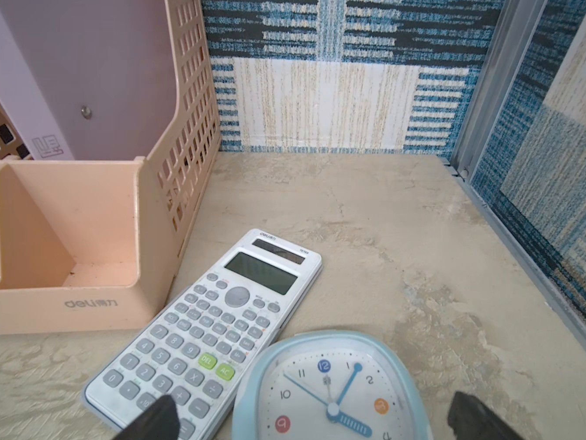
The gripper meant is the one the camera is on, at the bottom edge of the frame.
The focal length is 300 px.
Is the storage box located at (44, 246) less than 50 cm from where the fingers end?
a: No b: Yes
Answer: b: Yes
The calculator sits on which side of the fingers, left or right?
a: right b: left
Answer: b: left
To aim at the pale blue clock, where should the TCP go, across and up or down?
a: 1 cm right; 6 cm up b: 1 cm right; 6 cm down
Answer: b: 1 cm right; 6 cm down
